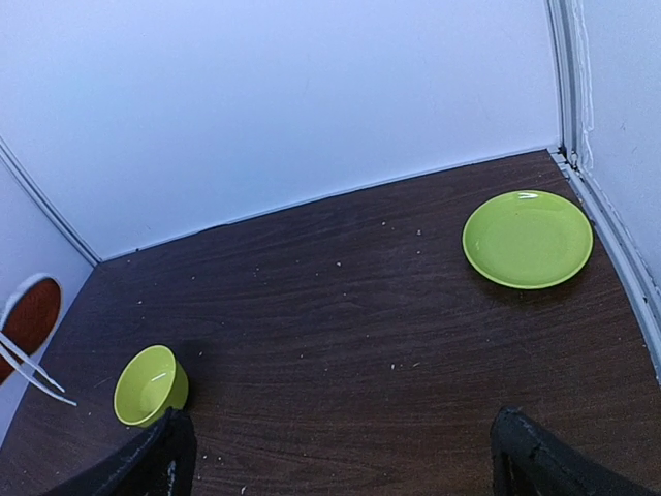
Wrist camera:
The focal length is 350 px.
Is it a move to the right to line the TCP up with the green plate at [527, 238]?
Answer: Yes
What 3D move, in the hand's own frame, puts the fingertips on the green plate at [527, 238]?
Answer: 20.8 cm right, 4.4 cm down, 25.9 cm forward
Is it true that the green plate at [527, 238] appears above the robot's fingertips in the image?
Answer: Yes
